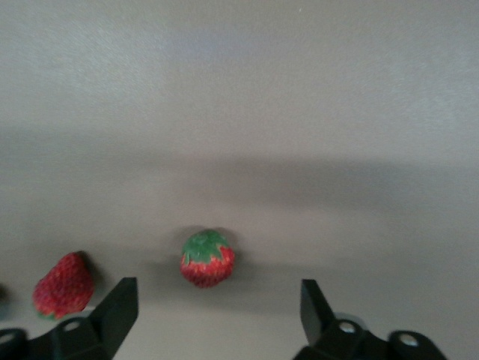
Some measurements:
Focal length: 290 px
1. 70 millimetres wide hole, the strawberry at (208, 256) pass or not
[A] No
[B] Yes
B
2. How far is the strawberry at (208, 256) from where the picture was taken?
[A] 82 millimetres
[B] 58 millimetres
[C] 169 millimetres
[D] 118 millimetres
C
